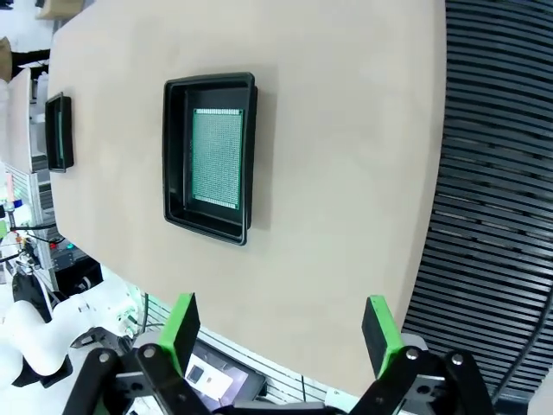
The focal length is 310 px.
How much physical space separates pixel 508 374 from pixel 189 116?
483mm

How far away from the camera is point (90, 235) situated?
0.64m

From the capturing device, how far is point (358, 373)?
0.34 meters

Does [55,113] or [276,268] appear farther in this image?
[55,113]

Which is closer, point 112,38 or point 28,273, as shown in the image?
point 112,38

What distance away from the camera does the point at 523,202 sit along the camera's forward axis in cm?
19.6

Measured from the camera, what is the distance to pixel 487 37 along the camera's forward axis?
0.18 m

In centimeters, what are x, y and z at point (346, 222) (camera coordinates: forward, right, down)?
(30.8, 7.1, 0.7)

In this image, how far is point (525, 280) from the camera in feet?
0.67

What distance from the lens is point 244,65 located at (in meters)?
0.32

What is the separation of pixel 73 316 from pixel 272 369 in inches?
22.37

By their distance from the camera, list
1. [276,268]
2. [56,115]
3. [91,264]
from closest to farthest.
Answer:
[276,268] < [56,115] < [91,264]

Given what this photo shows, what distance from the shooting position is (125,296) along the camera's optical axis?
837 millimetres

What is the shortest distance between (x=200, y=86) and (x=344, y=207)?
22.4 cm

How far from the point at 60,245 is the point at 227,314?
5.893 ft

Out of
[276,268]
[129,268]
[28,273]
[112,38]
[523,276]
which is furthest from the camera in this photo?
[28,273]

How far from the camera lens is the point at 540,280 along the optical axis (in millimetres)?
193

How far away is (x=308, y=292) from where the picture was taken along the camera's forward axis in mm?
353

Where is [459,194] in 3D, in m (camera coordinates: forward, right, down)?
(0.224, 0.151, -0.017)

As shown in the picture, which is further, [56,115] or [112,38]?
[56,115]

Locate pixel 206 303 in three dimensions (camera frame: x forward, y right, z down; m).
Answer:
(0.456, -0.108, 0.134)

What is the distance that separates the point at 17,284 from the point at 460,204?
86.16 inches

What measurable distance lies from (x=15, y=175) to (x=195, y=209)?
6.654 ft
